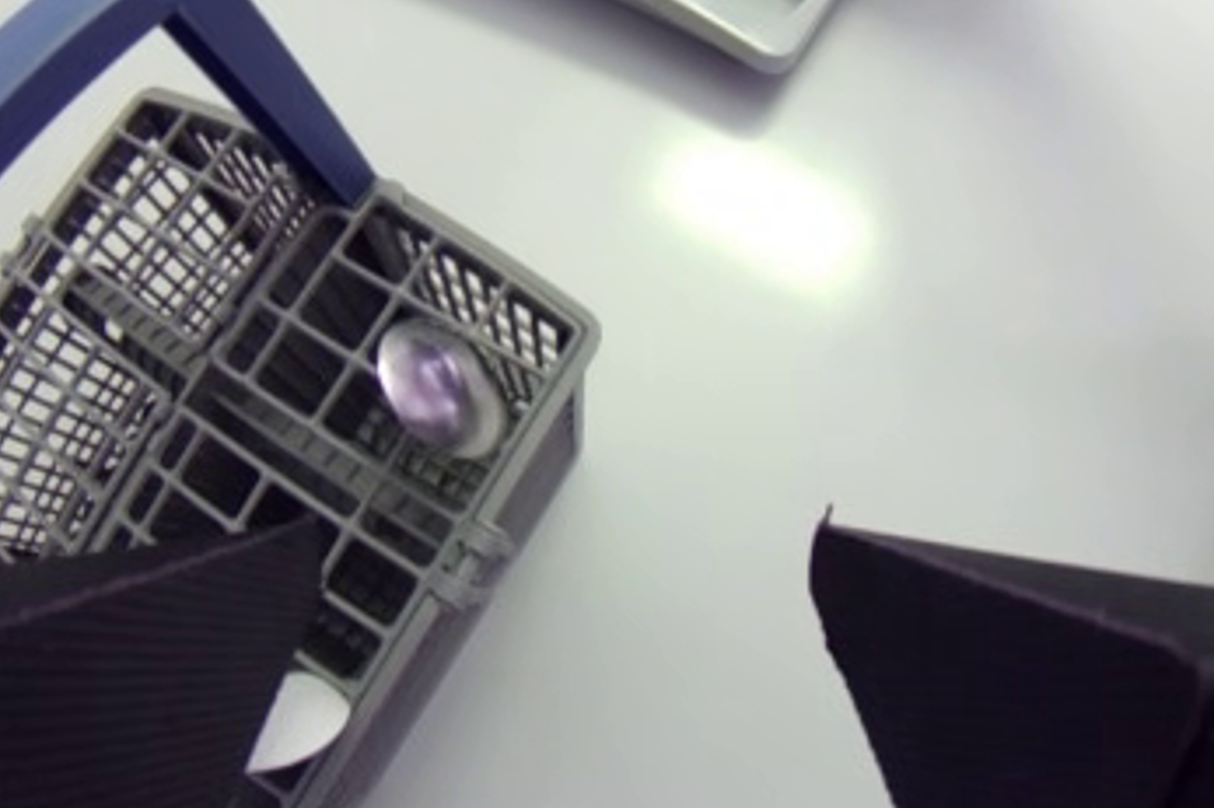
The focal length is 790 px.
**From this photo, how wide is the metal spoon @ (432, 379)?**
20 millimetres

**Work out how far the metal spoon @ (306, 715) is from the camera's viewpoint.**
129 millimetres

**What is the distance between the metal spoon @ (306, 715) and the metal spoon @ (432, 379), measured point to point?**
68 millimetres

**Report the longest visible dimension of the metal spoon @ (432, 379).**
30 millimetres

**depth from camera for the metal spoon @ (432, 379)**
149 millimetres

